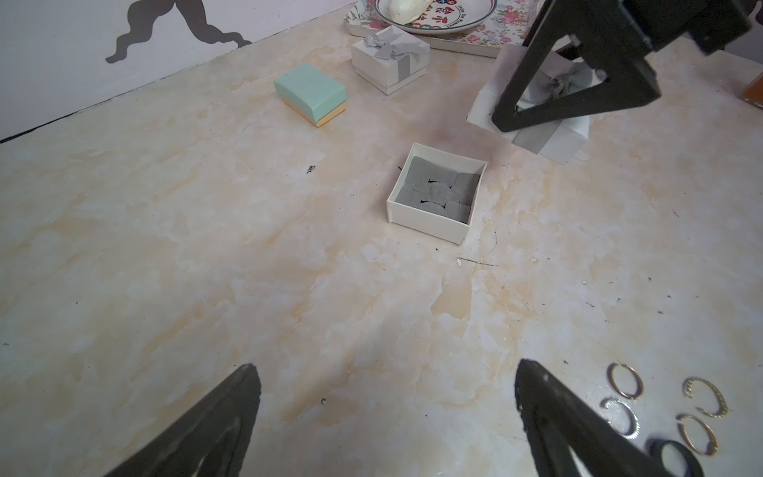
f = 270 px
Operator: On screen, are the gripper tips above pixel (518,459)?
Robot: yes
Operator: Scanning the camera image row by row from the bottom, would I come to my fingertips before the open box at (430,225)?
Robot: yes
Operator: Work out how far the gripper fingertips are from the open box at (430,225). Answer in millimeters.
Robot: 158 mm
